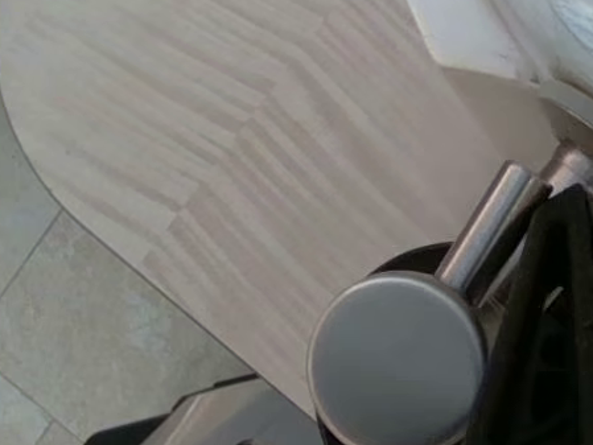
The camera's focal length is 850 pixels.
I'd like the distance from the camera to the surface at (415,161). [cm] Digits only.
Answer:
39.2
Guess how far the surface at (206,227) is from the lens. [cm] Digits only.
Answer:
43.1
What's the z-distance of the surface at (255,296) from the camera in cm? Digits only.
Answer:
41.4
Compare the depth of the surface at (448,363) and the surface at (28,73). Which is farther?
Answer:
surface at (28,73)
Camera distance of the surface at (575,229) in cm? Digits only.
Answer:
11.6
